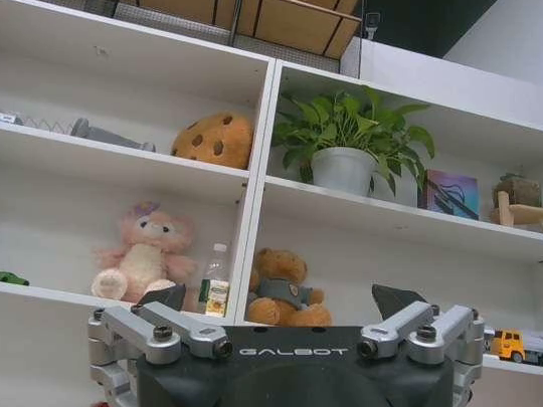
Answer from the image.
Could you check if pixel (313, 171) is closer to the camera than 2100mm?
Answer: Yes
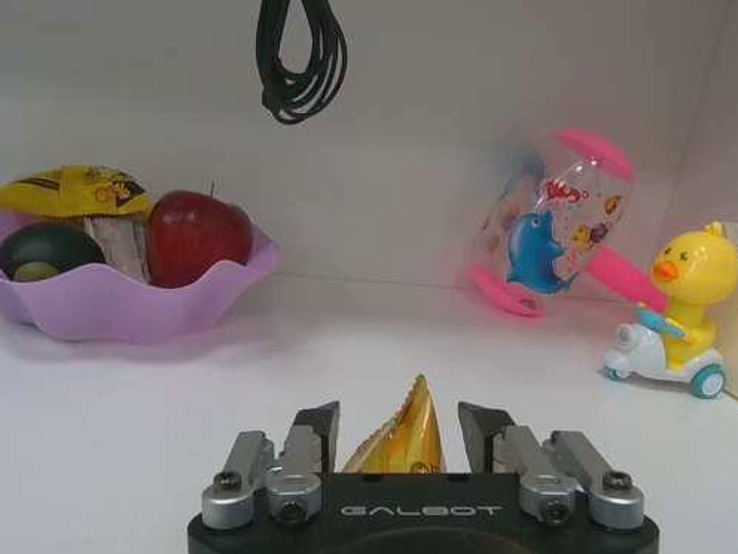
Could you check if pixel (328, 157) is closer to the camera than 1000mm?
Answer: Yes
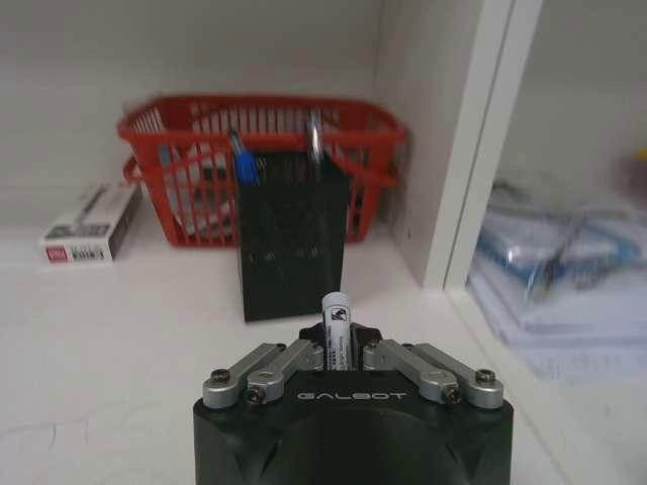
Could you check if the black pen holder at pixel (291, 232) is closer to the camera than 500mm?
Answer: Yes
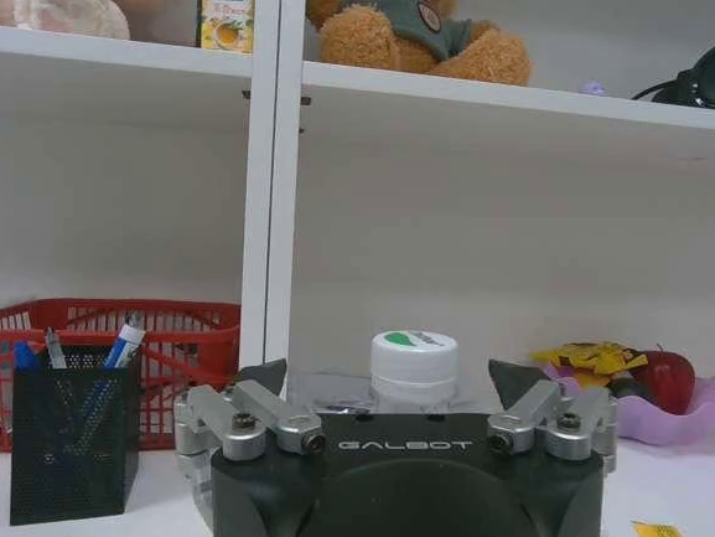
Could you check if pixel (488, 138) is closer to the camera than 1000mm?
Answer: Yes
